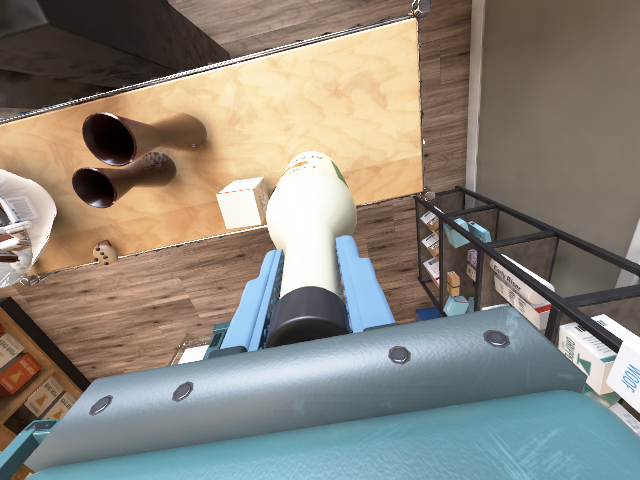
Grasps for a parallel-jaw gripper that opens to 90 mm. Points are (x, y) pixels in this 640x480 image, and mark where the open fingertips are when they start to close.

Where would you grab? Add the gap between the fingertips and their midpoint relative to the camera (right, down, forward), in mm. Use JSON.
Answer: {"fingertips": [[95, 237], [118, 264]], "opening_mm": 70, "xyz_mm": [-454, 25, 538]}

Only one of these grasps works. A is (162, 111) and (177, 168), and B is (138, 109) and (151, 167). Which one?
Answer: B

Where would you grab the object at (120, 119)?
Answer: [[117, 101], [143, 170]]

